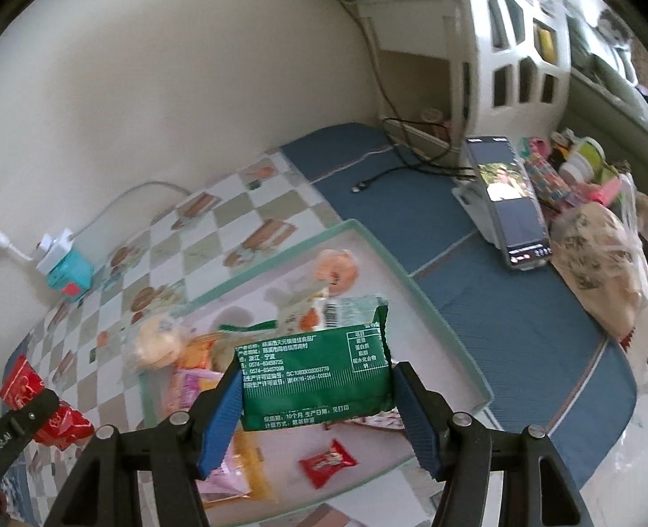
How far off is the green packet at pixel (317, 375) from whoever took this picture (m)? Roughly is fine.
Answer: 0.11 m
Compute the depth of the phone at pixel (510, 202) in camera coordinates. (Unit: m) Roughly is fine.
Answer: 0.25 m
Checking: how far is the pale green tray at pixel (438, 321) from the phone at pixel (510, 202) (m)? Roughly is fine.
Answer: 0.17 m
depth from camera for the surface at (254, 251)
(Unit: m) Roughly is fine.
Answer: 0.34 m
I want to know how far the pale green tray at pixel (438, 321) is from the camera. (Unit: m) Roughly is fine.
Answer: 0.22 m
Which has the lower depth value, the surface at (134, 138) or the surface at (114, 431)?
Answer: the surface at (114, 431)
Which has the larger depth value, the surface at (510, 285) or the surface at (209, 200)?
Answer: the surface at (209, 200)
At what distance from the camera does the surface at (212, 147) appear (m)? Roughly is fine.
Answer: 0.46 m
